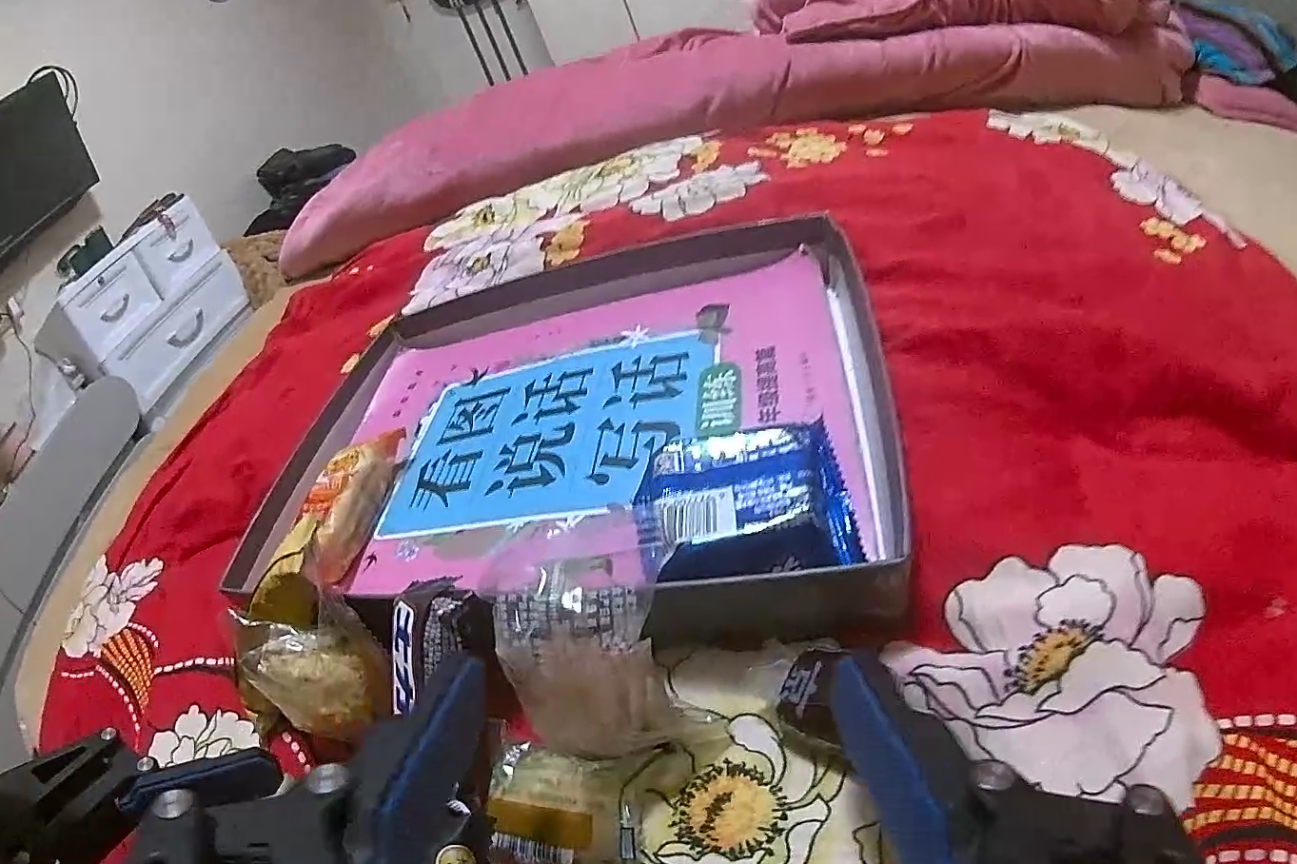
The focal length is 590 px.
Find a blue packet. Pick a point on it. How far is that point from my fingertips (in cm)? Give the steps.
Where the fingertips would meet: at (667, 665), depth ~ 12.9 cm
Blue packet: at (745, 501), depth ~ 17.6 cm
Forward = object depth - fingertip depth = 17.6 - 12.9 = 4.7 cm
Right of the fingertips ~ 2.4 cm
Down from the fingertips ~ -3.7 cm
Distance = sqrt(forward**2 + right**2 + down**2) = sqrt(4.7**2 + 2.4**2 + (-3.7)**2) = 6.4 cm
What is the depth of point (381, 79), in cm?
221.6
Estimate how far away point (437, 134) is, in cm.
62.1
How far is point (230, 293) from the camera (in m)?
1.277
